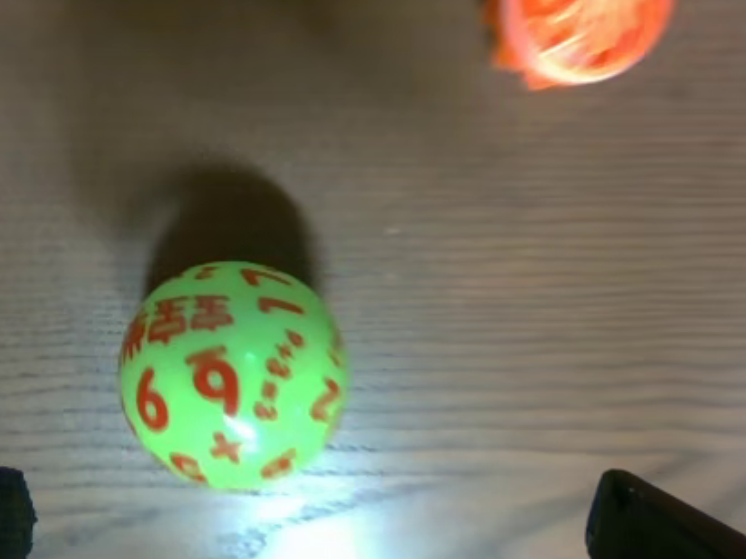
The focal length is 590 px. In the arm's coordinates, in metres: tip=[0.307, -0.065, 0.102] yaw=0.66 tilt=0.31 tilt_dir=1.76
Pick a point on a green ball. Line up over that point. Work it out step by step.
Green ball: pixel (233, 358)
Where the gripper would land: (266, 393)
Gap right in the image: about -0.008 m
Gap up in the image: about 0.009 m
Image right, in the arm's axes = (cos(yaw), sin(yaw)) = (cos(0.66), sin(0.66)) = (0.790, 0.613)
Image up, in the arm's axes = (-sin(yaw), cos(yaw)) = (-0.613, 0.790)
Move = gap right * image right + gap up * image up = -0.008 * (0.790, 0.613) + 0.009 * (-0.613, 0.790) = (-0.012, 0.002) m
New position = tip + move = (0.307, -0.065) + (-0.012, 0.002) = (0.295, -0.063) m
Length of the move = sqrt((-0.012)^2 + 0.002^2) = 0.012 m
Lined up before the move (within 0.02 m)? 0.012 < 0.02, so yes
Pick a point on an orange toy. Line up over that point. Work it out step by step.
Orange toy: pixel (579, 17)
Where the gripper would land: (266, 393)
Gap right in the image: about 0.097 m
Gap up in the image: about 0.102 m
Image right, in the arm's axes = (cos(yaw), sin(yaw)) = (cos(0.66), sin(0.66)) = (0.790, 0.613)
Image up, in the arm's axes = (-sin(yaw), cos(yaw)) = (-0.613, 0.790)
Move = gap right * image right + gap up * image up = 0.097 * (0.790, 0.613) + 0.102 * (-0.613, 0.790) = (0.014, 0.140) m
New position = tip + move = (0.307, -0.065) + (0.014, 0.140) = (0.321, 0.075) m
Length of the move = sqrt(0.014^2 + 0.140^2) = 0.141 m
Lined up before the move (within 0.02 m)? 0.141 >= 0.02, so no
